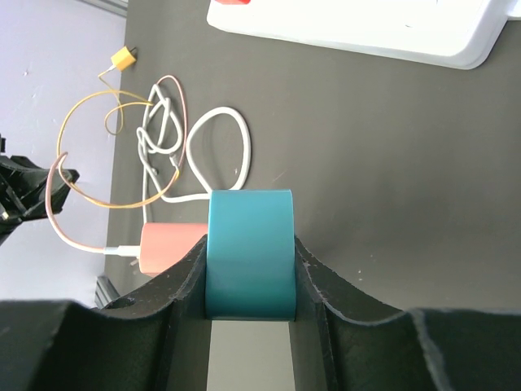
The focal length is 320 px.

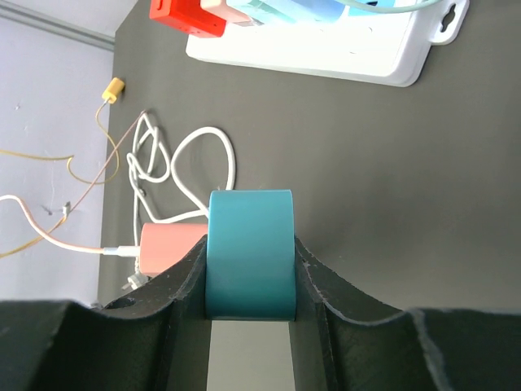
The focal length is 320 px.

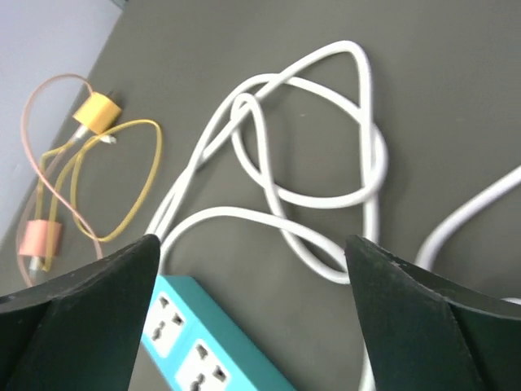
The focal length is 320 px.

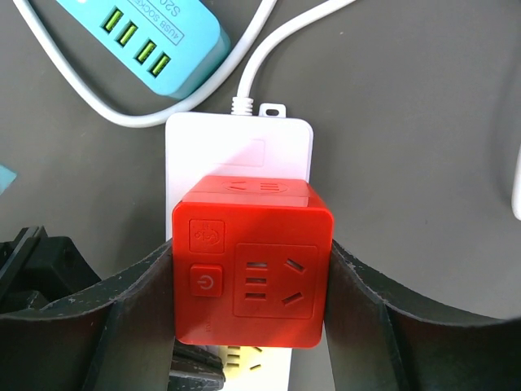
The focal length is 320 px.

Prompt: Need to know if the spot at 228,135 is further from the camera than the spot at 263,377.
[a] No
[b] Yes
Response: a

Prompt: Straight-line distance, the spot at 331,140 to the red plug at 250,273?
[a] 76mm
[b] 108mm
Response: b

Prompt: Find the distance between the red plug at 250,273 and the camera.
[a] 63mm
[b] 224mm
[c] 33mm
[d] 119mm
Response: d

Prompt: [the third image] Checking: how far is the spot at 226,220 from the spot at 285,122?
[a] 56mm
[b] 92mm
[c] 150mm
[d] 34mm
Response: b

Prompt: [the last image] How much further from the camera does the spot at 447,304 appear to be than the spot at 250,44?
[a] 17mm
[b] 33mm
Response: b

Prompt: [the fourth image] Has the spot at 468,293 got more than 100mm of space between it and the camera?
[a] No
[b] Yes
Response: b

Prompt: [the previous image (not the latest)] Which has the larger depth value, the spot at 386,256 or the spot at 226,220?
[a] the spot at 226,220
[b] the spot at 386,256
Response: a

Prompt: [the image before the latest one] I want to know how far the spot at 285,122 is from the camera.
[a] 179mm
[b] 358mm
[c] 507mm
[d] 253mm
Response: d

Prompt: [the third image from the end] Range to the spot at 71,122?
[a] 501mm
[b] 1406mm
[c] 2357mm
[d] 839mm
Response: d

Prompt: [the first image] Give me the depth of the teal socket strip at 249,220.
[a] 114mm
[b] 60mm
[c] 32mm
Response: a

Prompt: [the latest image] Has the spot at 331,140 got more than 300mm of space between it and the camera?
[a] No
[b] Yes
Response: a

